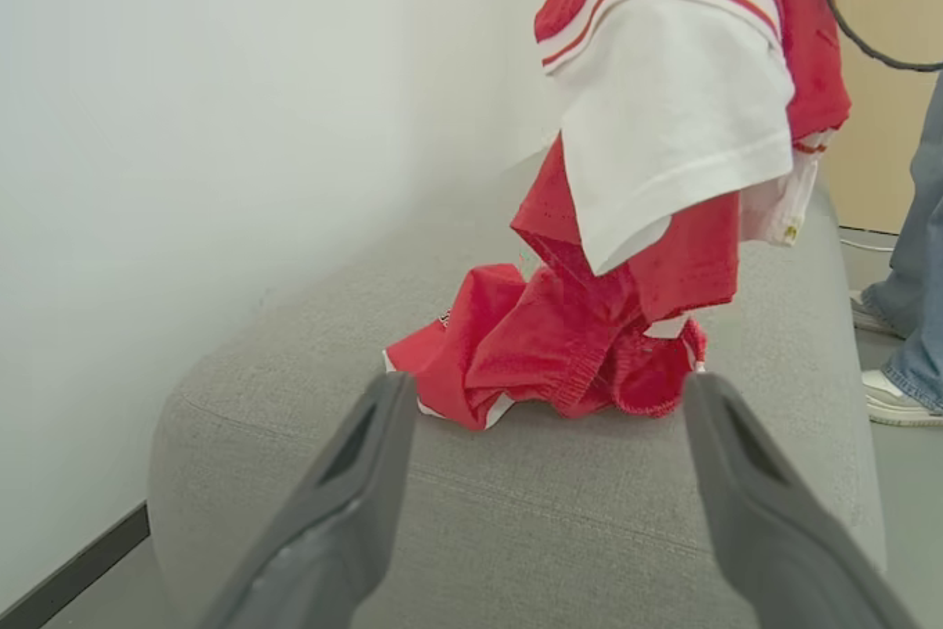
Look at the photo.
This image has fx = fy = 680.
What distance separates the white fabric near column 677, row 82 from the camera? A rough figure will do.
Looks like 27 centimeters.

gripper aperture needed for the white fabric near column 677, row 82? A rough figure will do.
It measures about 10 centimeters.

